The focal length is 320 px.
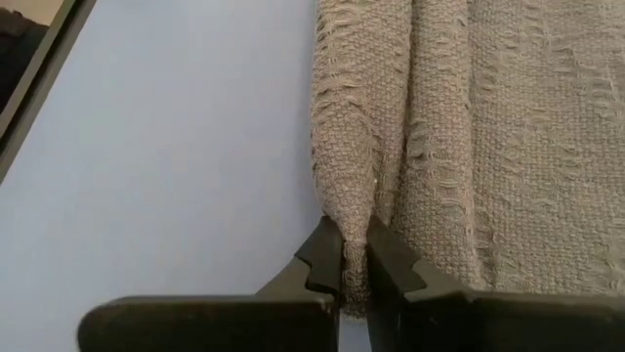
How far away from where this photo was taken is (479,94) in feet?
0.457

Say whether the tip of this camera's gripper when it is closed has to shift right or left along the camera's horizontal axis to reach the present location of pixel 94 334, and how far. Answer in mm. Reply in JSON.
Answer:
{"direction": "left", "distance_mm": 36}

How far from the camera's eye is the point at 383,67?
0.403 feet

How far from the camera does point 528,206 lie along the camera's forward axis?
124 millimetres

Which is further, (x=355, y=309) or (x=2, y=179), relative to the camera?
(x=2, y=179)

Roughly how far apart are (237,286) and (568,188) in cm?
13.4

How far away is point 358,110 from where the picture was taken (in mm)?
116

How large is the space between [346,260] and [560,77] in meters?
0.129

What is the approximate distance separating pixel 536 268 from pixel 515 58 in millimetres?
92

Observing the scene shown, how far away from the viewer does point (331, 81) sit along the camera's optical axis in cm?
11.7

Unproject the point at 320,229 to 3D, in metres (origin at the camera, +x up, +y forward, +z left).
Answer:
(-0.015, 0.093, -0.002)

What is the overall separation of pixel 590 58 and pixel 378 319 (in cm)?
14.9

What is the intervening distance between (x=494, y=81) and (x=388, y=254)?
0.107m

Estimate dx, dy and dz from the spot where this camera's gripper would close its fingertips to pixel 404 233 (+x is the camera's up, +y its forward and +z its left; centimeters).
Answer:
(-0.2, 0.6, -2.3)

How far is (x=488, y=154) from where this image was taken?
5.16 inches

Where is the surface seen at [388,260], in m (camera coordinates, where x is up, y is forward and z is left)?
(-0.020, 0.076, -0.018)

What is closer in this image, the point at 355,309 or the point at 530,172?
the point at 355,309

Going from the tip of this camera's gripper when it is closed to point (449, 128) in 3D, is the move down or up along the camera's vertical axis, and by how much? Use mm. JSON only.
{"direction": "up", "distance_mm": 37}

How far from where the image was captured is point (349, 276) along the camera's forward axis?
0.092 meters

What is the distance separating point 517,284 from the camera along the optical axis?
11.6cm

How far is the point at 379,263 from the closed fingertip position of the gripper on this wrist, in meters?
0.031

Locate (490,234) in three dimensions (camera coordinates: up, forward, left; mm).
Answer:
(-22, 122, -69)

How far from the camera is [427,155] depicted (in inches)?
4.65

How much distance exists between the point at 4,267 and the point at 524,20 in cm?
24.2
